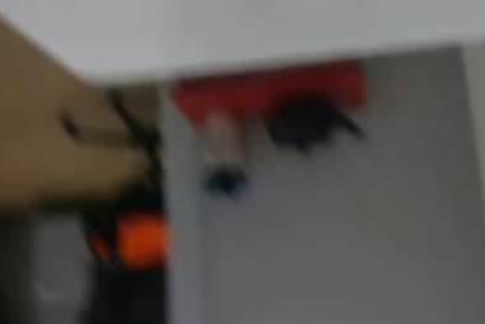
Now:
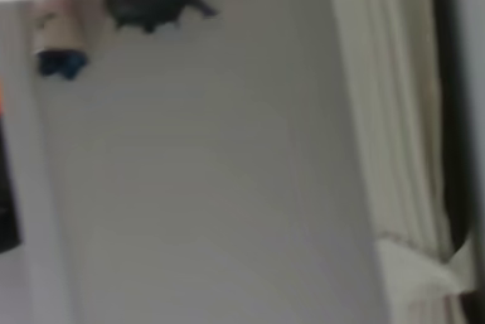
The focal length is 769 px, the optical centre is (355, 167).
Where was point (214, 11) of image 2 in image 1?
[363, 134]
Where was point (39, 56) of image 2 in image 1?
[206, 170]
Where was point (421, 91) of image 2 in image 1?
out of view
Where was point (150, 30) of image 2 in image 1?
[304, 149]
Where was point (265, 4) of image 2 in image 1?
[408, 128]
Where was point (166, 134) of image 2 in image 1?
[314, 248]
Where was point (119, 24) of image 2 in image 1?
[278, 147]
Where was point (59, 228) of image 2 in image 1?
out of view
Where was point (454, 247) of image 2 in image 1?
out of view
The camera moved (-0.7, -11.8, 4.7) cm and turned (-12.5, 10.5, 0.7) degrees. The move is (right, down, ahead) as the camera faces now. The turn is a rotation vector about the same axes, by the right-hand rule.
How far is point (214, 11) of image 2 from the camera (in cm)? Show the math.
Same point in image 1: (363, 134)
Lens distortion: small
Corrected for the turn = (363, 134) rotated by (12.5, -10.5, -0.7) degrees = (216, -40)
Parallax in y = -40 - 11 = -51 px
Pixels from centre = -40 - 167 = -207 px
Depth = (focal length · move down - pixels from centre · move ahead) / parallax = (769 · (-11.8) - (-207) · 4.7) / (-51) = (-9074.2 - (-972.9)) / (-51) = -8101.3 / (-51) = 158.8 cm
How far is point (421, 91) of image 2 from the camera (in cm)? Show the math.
Same point in image 1: out of view, so can't triangulate
Depth by eye ≈ 126.3 cm
